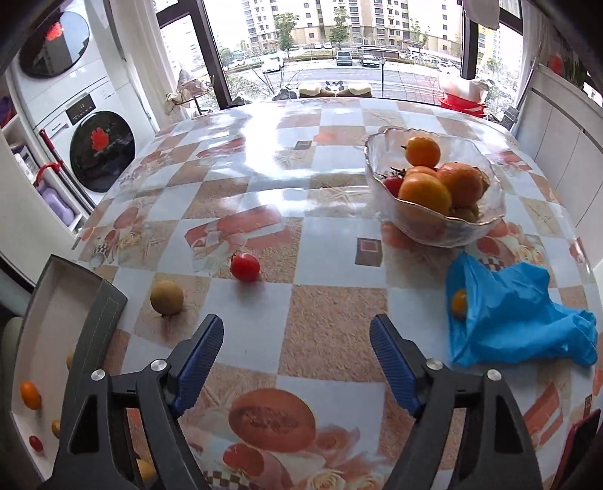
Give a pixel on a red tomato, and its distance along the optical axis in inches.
(245, 267), 6.3 inches
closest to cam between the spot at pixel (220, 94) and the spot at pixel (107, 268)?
The spot at pixel (107, 268)
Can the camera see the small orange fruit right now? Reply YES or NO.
YES
